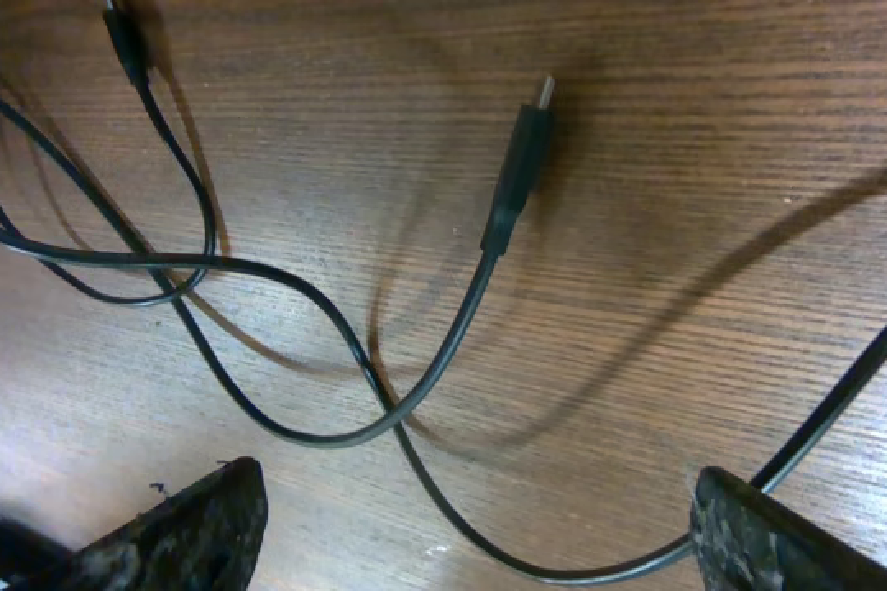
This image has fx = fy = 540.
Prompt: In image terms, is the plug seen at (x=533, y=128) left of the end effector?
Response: No

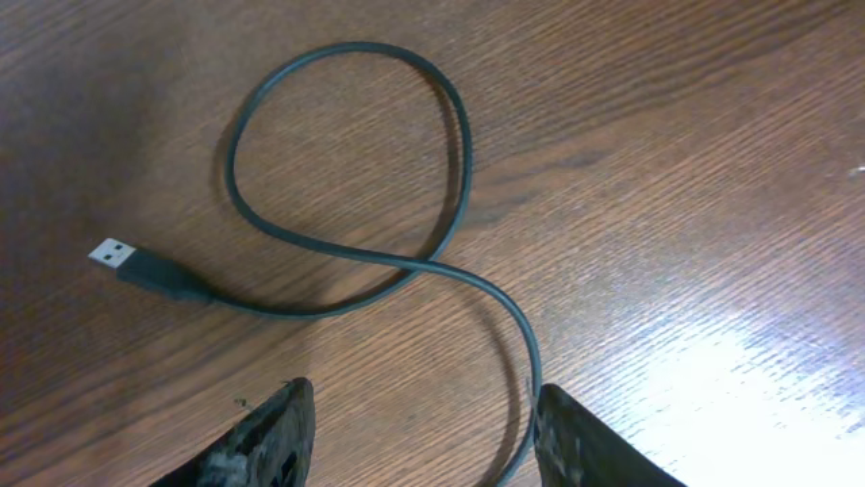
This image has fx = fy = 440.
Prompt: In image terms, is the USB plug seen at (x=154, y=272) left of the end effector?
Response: Yes

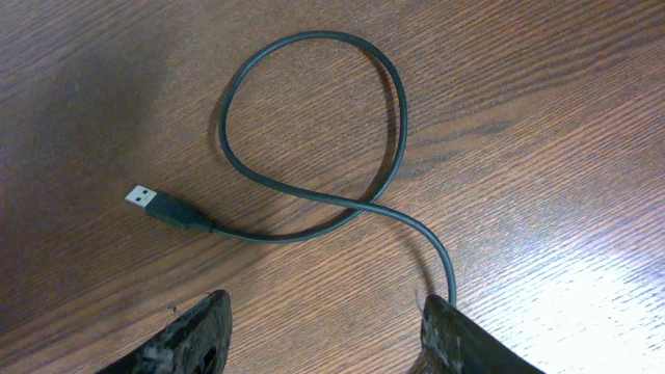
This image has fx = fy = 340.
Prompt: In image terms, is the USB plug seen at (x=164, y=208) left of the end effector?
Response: Yes

